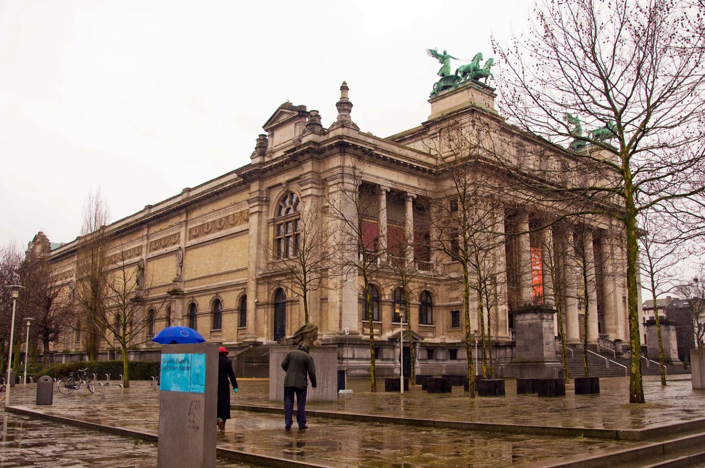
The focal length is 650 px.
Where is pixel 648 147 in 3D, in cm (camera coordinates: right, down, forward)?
(815, -239, 1768)

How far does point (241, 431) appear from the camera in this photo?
13.2 metres

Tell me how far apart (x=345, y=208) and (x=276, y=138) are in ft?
37.6

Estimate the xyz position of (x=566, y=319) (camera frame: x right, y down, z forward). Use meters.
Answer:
(17.87, 7.17, 53.73)

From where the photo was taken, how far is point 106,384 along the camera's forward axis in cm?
4182

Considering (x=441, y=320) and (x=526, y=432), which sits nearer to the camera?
(x=526, y=432)

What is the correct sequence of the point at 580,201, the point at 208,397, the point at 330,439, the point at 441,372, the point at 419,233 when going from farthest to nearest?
the point at 441,372
the point at 419,233
the point at 580,201
the point at 330,439
the point at 208,397

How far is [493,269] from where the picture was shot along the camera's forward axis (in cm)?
3556

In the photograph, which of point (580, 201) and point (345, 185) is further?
point (345, 185)

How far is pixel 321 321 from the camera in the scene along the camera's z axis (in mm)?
43748

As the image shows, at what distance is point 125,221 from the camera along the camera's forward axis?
237 ft

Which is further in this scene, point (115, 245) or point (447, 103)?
point (115, 245)

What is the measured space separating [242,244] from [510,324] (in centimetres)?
2268

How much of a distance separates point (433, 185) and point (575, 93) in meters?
31.7

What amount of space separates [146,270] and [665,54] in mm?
58446

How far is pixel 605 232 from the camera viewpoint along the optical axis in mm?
55471

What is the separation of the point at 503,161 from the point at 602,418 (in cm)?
1009

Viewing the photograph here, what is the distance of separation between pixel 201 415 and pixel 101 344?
7428 centimetres

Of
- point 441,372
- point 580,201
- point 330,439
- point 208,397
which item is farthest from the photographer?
point 441,372

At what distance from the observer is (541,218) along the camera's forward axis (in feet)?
105

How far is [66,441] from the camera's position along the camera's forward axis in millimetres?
12664

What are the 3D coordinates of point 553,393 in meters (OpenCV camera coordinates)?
(6.83, 5.40, 21.77)

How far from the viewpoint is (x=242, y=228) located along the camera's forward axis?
52.5 meters
